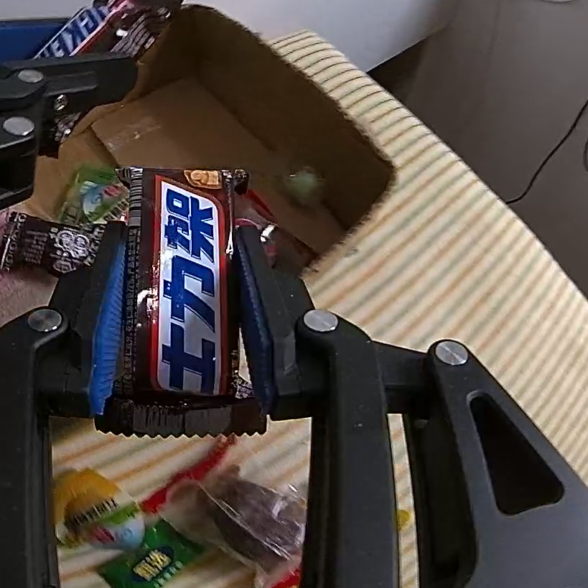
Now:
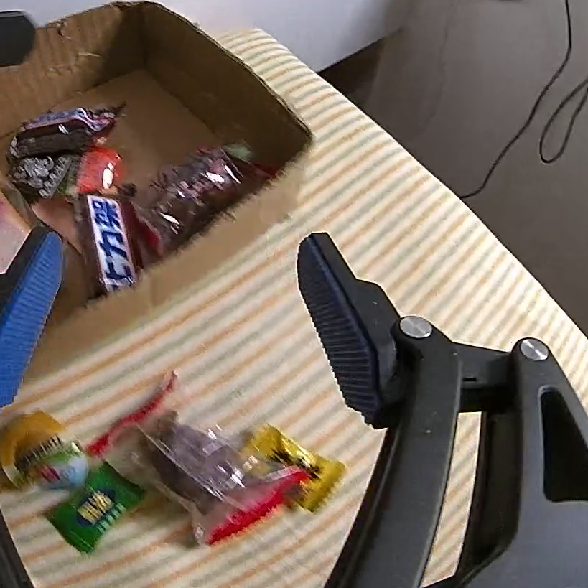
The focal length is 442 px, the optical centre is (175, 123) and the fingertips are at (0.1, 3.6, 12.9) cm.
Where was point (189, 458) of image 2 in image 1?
[255, 520]
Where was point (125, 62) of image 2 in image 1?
[172, 70]
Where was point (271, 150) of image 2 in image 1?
[345, 179]
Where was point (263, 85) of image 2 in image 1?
[335, 107]
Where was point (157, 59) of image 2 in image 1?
[210, 69]
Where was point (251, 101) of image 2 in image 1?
[320, 123]
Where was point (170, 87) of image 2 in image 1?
[224, 99]
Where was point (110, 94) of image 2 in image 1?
[157, 106]
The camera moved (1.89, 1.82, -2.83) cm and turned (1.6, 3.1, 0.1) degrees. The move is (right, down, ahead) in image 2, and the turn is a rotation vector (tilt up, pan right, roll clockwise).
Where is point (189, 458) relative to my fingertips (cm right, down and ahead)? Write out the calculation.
In image 1: (255, 520)
Lens distortion: too large to triangulate
Depth: about 14.0 cm
Right of the camera: about 0.6 cm
Down from the camera: about 13.5 cm
Offset = (right, down, depth) - fingertips = (0.6, 13.5, 14.0) - (0.1, 3.6, 12.9) = (0.5, 9.9, 1.1) cm
Would the fingertips close on that exact spot? no
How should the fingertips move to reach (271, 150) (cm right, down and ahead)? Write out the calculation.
In image 1: (345, 179)
Lens distortion: too large to triangulate
Depth: about 23.3 cm
Right of the camera = (x - centre x) * depth / focal length = (271 - 175) * 23.3 / 442 = 5.1 cm
Down from the camera = (y - centre y) * depth / focal length = (150 - 123) * 23.3 / 442 = 1.4 cm
Offset = (right, down, depth) - fingertips = (5.1, 1.4, 23.3) - (0.1, 3.6, 12.9) = (5.0, -2.2, 10.4) cm
Would the fingertips close on that exact spot? no
